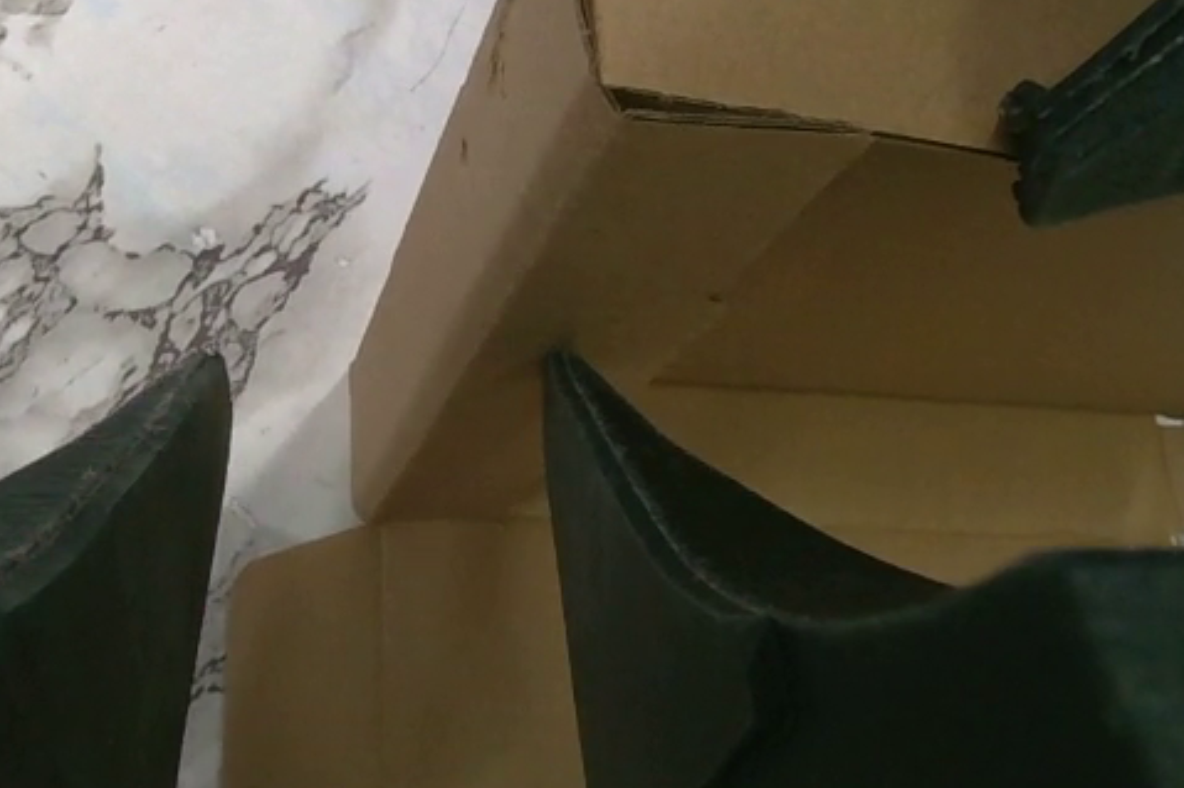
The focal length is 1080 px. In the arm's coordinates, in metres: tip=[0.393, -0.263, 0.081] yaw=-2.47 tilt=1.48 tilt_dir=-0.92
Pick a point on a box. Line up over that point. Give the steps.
Box: at (997, 389)
Going straight down, the gripper lands at: (313, 530)
Error right in the image ≈ 0.129 m
Error up in the image ≈ 0.026 m
Image right, in the arm's axes = (cos(yaw), sin(yaw)) = (cos(-2.47), sin(-2.47)) = (-0.783, -0.622)
Image up, in the arm's axes = (-sin(yaw), cos(yaw)) = (0.622, -0.783)
Move = error right × image right + error up × image up = 0.129 × (-0.783, -0.622) + 0.026 × (0.622, -0.783) = (-0.085, -0.101) m
Goal = tip + move = (0.393, -0.263) + (-0.085, -0.101) = (0.308, -0.364) m
Distance to move = √((-0.085)² + (-0.101)²) = 0.132 m
Lined up before the move (within 0.02 m)? 0.132 ≥ 0.02, so no
